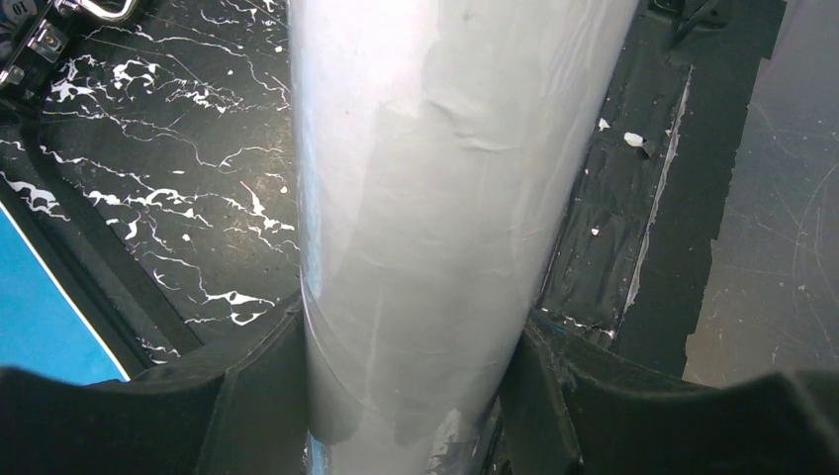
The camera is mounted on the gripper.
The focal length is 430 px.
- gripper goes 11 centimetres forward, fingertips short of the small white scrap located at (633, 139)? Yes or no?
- yes
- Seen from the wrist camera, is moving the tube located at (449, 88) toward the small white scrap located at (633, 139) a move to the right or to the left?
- right
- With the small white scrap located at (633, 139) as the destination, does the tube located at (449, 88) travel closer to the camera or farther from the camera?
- farther
